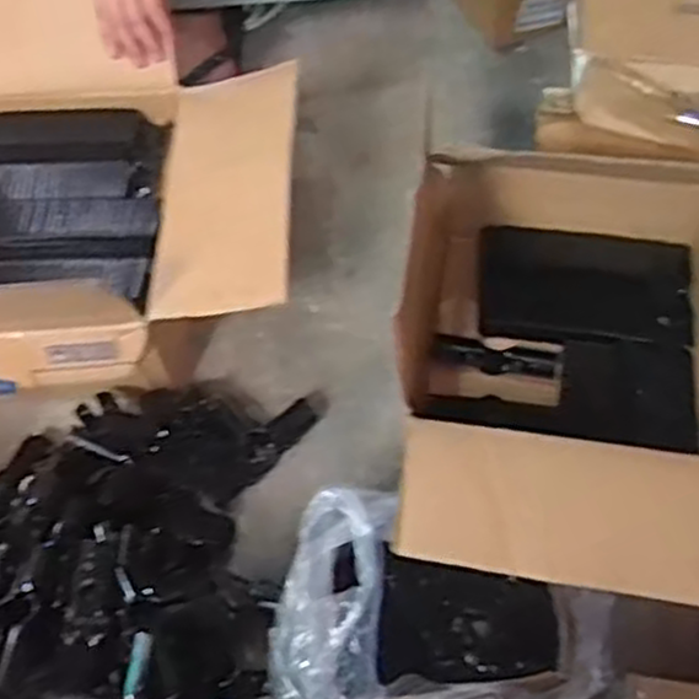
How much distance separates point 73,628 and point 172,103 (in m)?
0.578

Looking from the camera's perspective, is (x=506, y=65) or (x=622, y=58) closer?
(x=622, y=58)

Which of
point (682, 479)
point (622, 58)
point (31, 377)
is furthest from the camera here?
point (31, 377)

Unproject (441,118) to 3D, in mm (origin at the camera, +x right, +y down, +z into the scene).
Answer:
(124, -309, 1242)

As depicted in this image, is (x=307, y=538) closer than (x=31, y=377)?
Yes

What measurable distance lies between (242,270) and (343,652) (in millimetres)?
350

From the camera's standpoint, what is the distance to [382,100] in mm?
1177

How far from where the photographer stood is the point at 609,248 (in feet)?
3.288

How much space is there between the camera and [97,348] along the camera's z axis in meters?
0.881

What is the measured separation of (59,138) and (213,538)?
19.92 inches

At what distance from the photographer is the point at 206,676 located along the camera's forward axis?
2.371 ft

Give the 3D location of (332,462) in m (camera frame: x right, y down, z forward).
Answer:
(-0.017, 0.114, 0.942)

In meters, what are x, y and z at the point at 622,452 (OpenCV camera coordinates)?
(0.223, 0.084, 0.749)

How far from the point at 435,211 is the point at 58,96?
0.443 m

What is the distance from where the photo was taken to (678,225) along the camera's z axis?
37.67 inches

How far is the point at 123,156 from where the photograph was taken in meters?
1.063

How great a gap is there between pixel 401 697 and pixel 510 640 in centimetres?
15.5

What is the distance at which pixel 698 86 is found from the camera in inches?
31.48

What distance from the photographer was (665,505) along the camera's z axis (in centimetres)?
70.2

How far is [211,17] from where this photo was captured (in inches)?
45.46

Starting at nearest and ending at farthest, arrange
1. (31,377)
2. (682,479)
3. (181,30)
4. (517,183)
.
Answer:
(682,479), (31,377), (517,183), (181,30)

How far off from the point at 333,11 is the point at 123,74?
0.357 metres

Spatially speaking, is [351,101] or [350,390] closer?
[350,390]
